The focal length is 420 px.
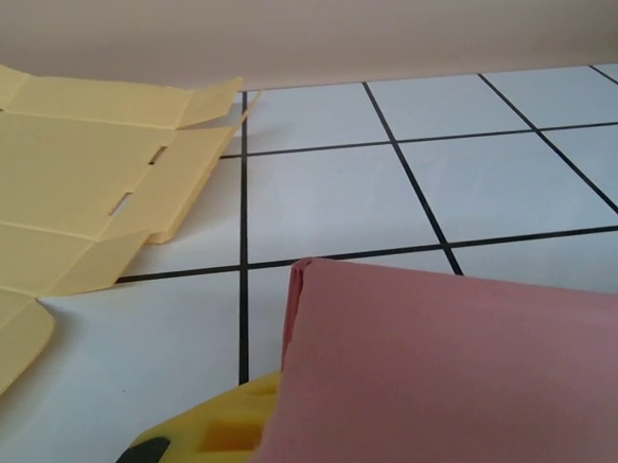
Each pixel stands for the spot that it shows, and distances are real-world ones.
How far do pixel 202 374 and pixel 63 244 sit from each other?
4.50 inches

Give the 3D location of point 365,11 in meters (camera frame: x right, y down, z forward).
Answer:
(0.047, -0.184, 0.352)

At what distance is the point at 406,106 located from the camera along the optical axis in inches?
12.55

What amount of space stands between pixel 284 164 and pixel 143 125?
0.106 meters

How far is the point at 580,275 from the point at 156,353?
0.190 metres

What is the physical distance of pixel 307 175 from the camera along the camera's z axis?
257 millimetres

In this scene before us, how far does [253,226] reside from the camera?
0.224 metres

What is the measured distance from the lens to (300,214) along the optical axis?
230 millimetres

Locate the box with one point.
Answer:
[471,386]

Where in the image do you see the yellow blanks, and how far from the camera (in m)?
(68, 184), 0.251 m

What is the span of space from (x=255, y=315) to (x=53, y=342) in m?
0.086

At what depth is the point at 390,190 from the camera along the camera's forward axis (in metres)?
0.243

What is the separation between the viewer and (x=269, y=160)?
10.66 inches

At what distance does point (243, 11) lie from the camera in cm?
34.3

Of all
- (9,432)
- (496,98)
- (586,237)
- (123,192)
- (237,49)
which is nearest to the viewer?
(9,432)

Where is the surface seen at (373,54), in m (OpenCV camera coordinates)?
(0.058, -0.157, 0.374)

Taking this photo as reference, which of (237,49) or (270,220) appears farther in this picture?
(237,49)

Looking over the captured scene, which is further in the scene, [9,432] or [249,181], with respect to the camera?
[249,181]

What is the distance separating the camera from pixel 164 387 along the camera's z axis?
0.517ft
